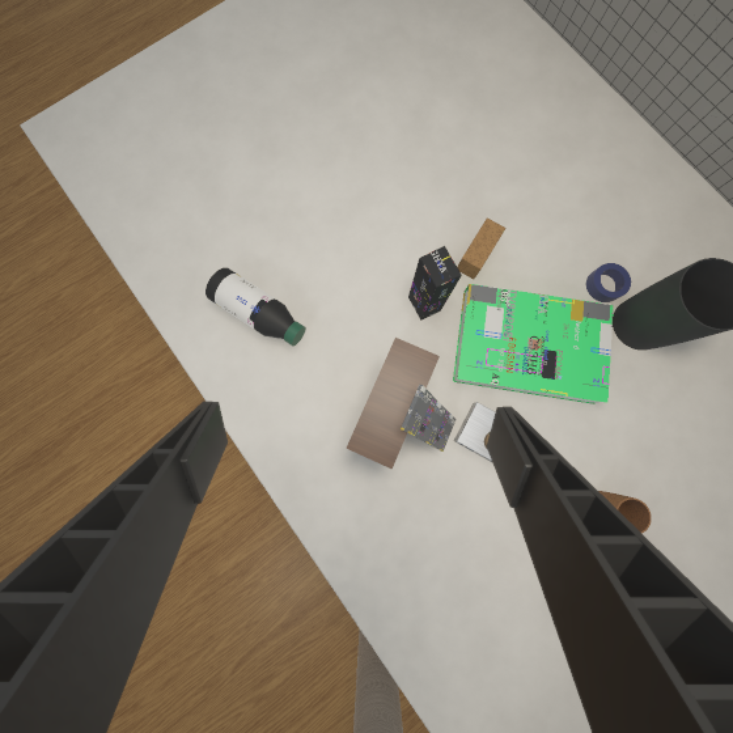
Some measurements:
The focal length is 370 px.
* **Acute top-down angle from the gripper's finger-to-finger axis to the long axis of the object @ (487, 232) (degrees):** 59°
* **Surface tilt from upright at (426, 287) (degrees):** 0°
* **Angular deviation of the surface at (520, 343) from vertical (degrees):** 90°
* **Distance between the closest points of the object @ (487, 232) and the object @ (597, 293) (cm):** 13 cm
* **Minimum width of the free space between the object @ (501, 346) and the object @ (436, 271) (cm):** 3 cm
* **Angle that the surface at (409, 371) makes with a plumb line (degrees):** 90°
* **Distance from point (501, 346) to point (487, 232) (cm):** 15 cm
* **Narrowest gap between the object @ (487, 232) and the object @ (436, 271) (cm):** 5 cm
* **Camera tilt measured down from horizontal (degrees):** 81°
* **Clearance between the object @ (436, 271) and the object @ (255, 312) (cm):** 14 cm
